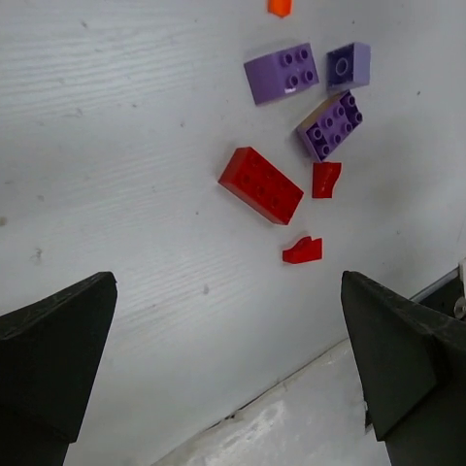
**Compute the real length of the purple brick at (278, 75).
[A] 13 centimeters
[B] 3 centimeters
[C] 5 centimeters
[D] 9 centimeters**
C

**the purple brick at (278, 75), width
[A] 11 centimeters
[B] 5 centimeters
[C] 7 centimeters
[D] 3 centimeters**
D

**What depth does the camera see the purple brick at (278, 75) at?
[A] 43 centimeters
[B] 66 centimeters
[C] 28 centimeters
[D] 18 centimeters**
C

